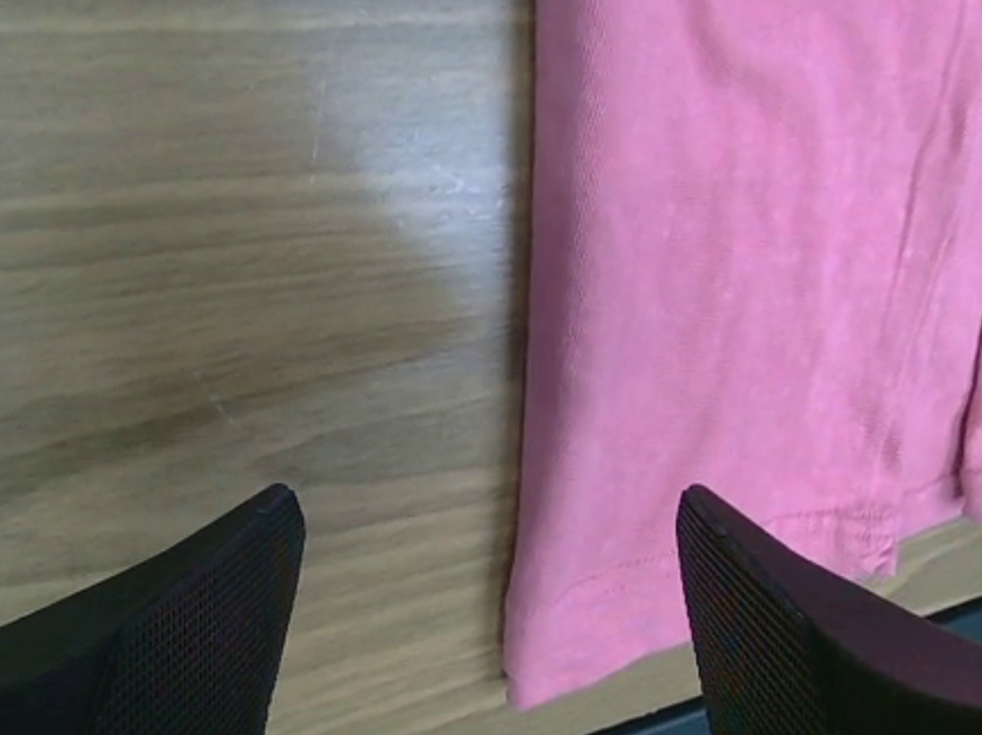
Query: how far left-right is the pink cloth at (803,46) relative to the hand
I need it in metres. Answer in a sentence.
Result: Laterally, the pink cloth at (803,46) lies away from the gripper tips by 0.062m to the right.
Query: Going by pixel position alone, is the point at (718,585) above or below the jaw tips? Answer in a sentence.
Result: In the frame, the point at (718,585) is below the jaw tips.
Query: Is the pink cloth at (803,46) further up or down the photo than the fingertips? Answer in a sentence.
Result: The pink cloth at (803,46) is further up in the photo.
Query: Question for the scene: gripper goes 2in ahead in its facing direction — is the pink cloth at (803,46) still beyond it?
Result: yes
